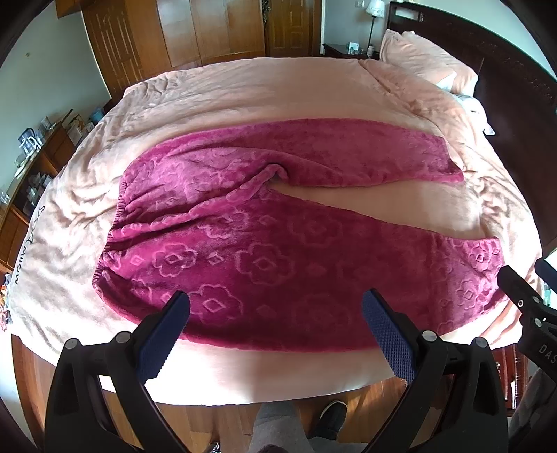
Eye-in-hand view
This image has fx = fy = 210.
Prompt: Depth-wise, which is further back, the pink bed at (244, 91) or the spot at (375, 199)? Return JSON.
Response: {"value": "pink bed at (244, 91)"}

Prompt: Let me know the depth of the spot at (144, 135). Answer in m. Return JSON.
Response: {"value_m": 0.495}

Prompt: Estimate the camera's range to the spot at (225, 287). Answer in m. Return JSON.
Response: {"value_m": 0.313}

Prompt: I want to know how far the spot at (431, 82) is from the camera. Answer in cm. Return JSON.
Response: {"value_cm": 60.6}

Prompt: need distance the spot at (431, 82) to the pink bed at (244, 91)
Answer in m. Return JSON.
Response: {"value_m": 0.855}

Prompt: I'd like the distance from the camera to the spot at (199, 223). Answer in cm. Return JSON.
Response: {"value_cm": 36.0}

